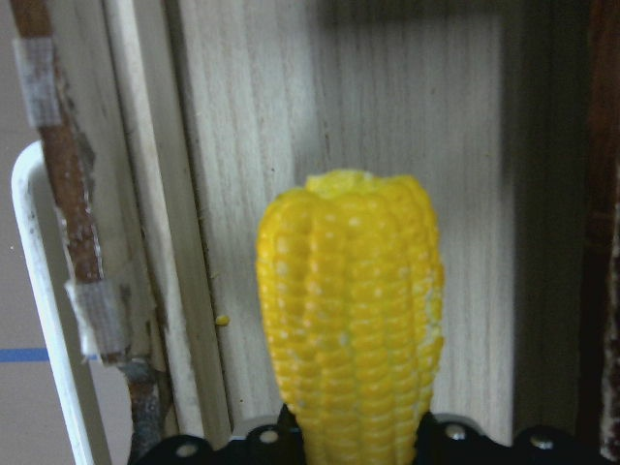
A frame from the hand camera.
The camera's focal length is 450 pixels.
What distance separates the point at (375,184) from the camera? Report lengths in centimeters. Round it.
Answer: Estimated at 12 cm.
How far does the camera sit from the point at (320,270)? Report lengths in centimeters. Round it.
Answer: The point at (320,270) sits about 10 cm away.
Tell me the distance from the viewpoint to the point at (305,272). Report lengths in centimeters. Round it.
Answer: Maybe 11 cm.
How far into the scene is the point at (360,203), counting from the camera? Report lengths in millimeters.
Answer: 107 mm, roughly.
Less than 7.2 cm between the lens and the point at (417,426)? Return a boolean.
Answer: false
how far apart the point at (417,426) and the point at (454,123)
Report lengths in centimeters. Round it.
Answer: Just about 12 cm.
